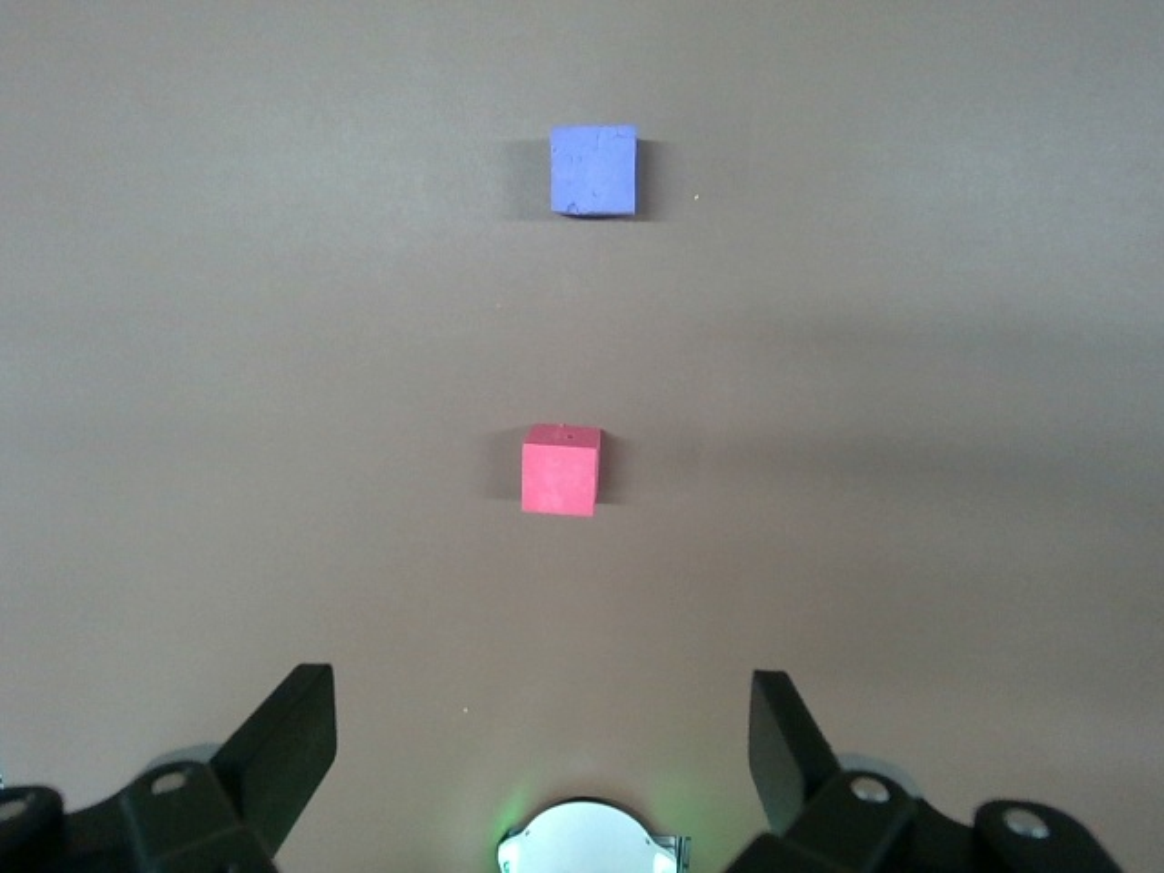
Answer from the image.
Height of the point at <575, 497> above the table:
0.059 m
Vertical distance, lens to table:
0.599 m
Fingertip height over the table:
0.460 m
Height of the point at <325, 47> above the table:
0.000 m
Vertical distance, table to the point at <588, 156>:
0.058 m
